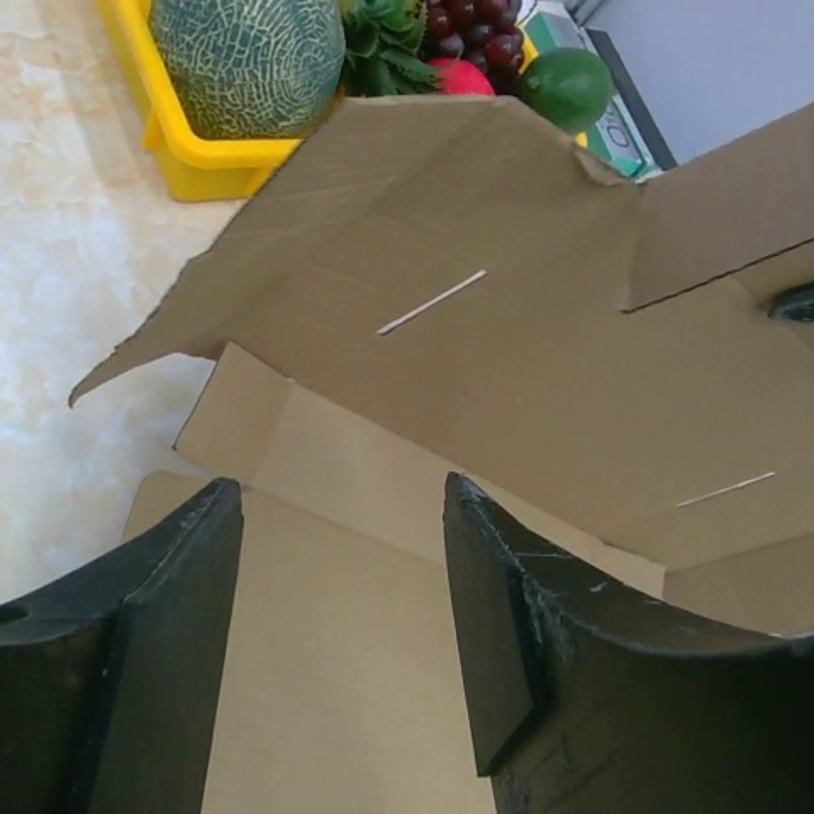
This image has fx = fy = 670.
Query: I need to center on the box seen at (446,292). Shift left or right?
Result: right
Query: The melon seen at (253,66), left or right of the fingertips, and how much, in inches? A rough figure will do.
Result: 2 in left
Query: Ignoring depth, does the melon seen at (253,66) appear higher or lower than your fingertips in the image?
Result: higher
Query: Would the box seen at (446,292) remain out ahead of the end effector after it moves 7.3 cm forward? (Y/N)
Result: Y
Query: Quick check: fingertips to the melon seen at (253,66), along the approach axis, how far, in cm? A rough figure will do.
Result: approximately 30 cm
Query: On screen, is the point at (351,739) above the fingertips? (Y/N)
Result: N
